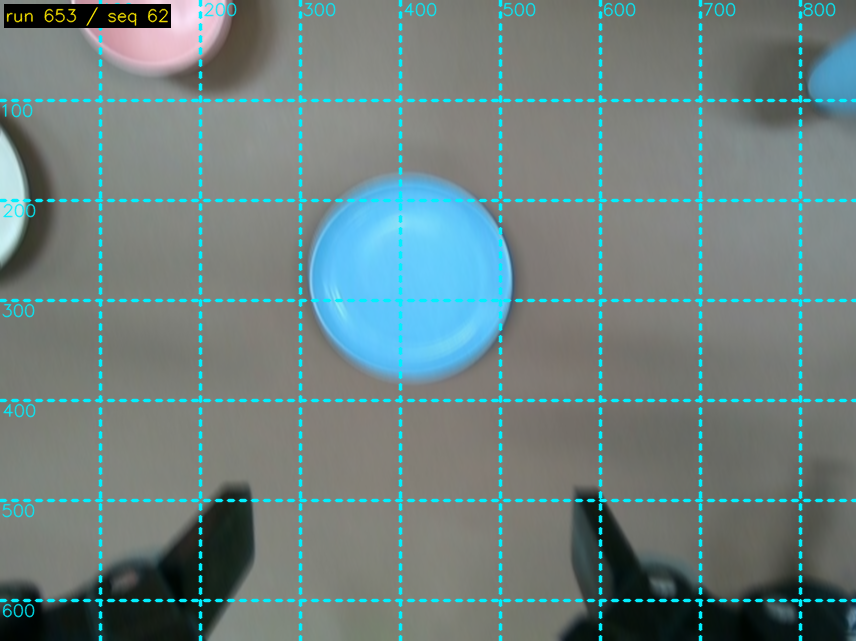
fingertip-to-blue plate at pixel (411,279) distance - 39.9 cm.
